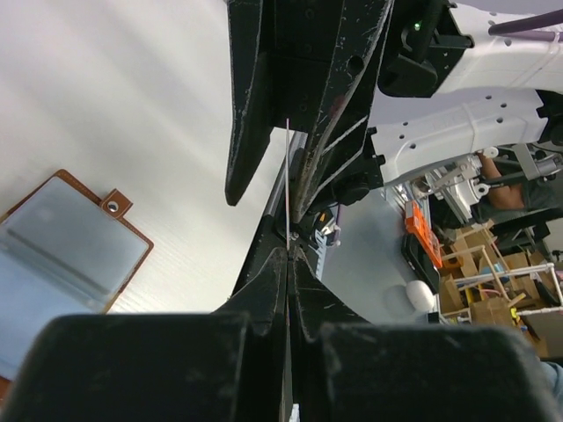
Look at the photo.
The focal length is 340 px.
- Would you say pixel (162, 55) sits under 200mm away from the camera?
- No.
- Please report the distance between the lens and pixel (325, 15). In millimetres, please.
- Its depth is about 177mm.
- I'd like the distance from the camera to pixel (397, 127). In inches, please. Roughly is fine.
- It's 18in away.
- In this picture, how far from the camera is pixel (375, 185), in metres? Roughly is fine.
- Roughly 0.47m from the viewpoint.
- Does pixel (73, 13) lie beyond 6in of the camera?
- Yes.
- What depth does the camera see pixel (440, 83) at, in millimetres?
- It's roughly 301mm from the lens.
